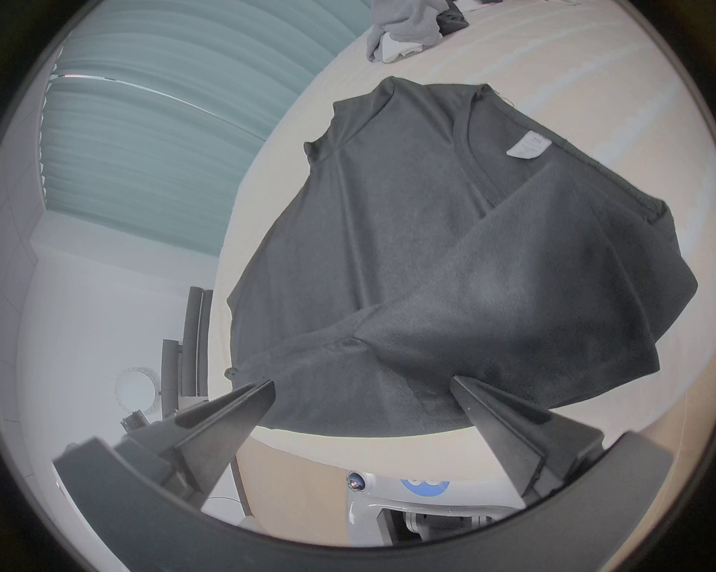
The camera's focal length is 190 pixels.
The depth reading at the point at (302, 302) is twenty-three centimetres.
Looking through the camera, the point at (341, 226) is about twenty-one centimetres away.
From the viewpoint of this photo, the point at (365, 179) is nineteen centimetres away.
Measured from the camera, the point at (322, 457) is seventeen centimetres away.
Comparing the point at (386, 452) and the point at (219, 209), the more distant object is the point at (219, 209).
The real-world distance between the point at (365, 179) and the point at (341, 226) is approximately six centimetres.
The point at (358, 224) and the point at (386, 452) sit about twenty centimetres from each other.
